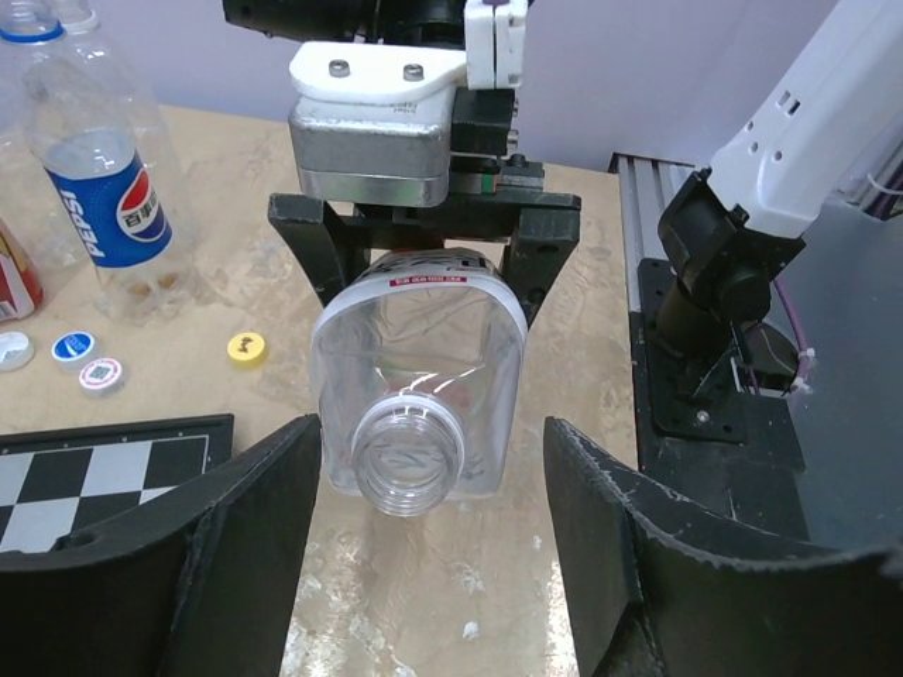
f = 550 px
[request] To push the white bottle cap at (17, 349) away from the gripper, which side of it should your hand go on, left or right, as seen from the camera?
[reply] right
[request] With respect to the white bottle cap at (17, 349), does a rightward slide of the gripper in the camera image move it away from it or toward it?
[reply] away from it
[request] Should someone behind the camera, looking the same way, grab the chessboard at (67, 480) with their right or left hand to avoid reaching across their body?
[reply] left
